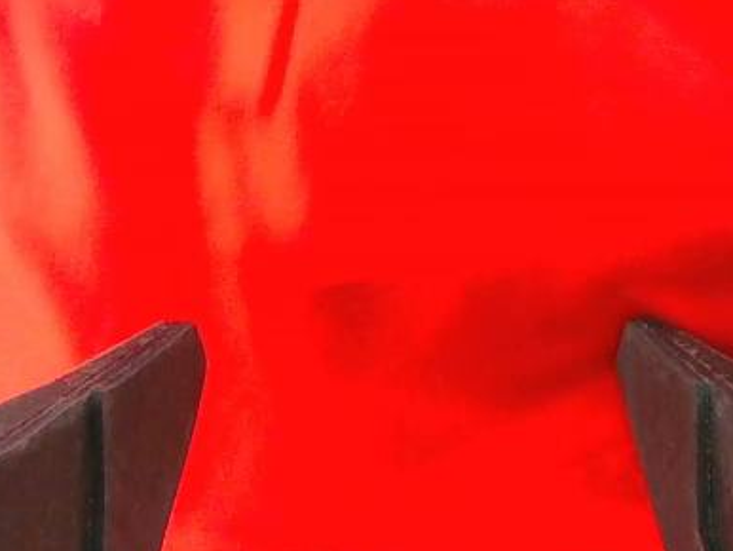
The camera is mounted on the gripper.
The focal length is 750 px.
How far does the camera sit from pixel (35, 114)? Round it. 18 centimeters
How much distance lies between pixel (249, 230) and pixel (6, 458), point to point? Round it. 8 centimeters
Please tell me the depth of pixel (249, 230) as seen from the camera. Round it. 16 centimeters
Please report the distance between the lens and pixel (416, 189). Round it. 15 centimeters
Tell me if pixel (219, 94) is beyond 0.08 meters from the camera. Yes
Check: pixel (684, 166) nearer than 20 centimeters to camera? Yes
